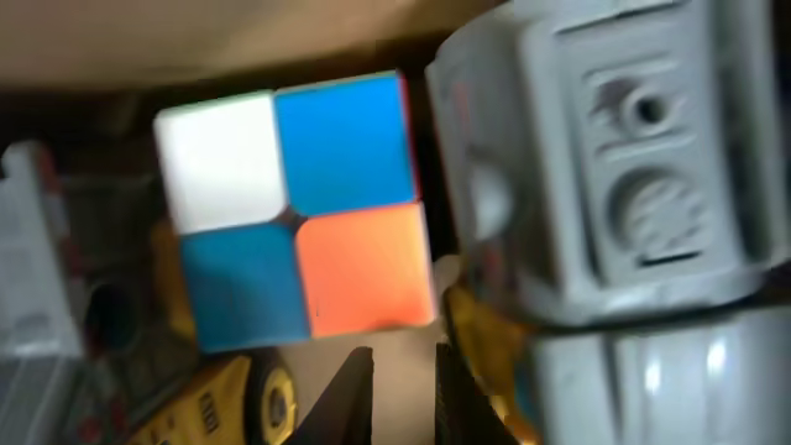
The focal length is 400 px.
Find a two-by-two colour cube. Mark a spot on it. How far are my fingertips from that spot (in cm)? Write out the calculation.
Where the fingertips would meet: pixel (391, 368), depth ≈ 9.5 cm
Two-by-two colour cube: pixel (287, 161), depth ≈ 7.8 cm
Forward = object depth - fingertip depth = 7.8 - 9.5 = -1.7 cm
Right of the fingertips ≈ -2.0 cm
Down from the fingertips ≈ -4.7 cm
Straight-line distance = √(forward² + right² + down²) = √((-1.7)² + (-2.0)² + (-4.7)²) = 5.4 cm
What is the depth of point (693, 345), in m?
0.057
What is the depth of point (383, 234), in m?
0.079
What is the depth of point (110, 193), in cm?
8.3
